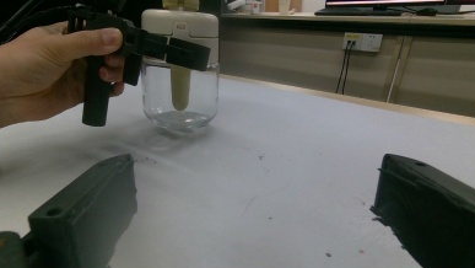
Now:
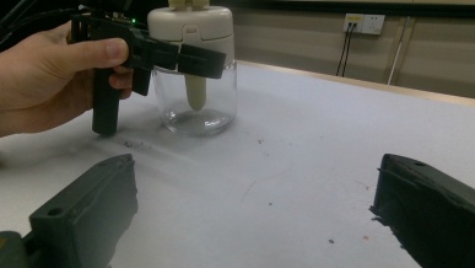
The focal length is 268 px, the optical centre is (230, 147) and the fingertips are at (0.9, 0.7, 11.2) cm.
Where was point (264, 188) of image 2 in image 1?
[264, 203]
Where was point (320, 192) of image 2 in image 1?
[319, 207]
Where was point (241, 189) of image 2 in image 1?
[241, 204]
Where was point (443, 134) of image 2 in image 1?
[439, 152]
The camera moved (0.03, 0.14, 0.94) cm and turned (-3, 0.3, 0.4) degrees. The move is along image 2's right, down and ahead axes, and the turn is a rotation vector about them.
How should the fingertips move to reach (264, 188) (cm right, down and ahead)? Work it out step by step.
In image 1: (264, 203)
Lens distortion: small
Without the rotation = (264, 203) rotated by (3, -0.3, -0.4) degrees = (263, 188)
Shift in x = 263 − 264 = -1 px, too small to triangulate
Depth ≈ 20.3 cm
Right of the camera = (x − centre x) × depth ÷ focal length = (264 − 230) × 20.3 ÷ 268 = 2.6 cm
Down from the camera = (y − centre y) × depth ÷ focal length = (188 − 147) × 20.3 ÷ 268 = 3.1 cm
Offset = (right, down, depth) − fingertips = (2.6, 3.1, 20.3) − (0.9, 0.7, 11.2) = (1.7, 2.4, 9.1) cm
Between the fingers? no
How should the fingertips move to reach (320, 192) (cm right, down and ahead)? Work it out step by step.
In image 1: (319, 207)
Lens distortion: small
Without the rotation = (319, 207) rotated by (3, -0.3, -0.4) degrees = (317, 192)
Shift in x = 317 − 320 = -3 px, too small to triangulate
Depth ≈ 19.8 cm
Right of the camera = (x − centre x) × depth ÷ focal length = (320 − 230) × 19.8 ÷ 268 = 6.6 cm
Down from the camera = (y − centre y) × depth ÷ focal length = (192 − 147) × 19.8 ÷ 268 = 3.3 cm
Offset = (right, down, depth) − fingertips = (6.6, 3.3, 19.8) − (0.9, 0.7, 11.2) = (5.7, 2.6, 8.6) cm
Between the fingers? no
